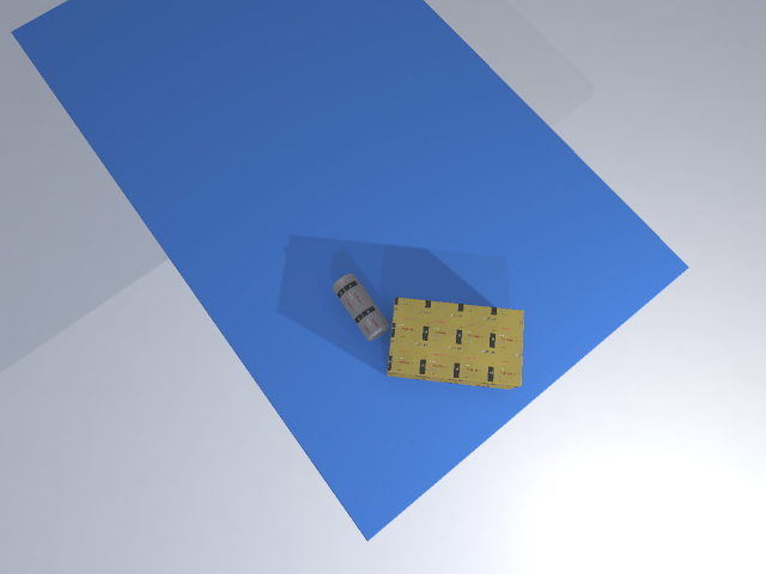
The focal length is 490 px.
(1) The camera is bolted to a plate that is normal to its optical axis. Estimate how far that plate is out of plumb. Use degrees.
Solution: roughly 74°
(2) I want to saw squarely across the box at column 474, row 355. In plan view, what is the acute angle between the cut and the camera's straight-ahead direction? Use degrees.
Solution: roughly 6°
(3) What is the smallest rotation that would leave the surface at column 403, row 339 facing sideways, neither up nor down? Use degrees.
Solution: roughly 90°
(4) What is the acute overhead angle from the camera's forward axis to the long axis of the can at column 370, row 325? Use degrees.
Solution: roughly 34°
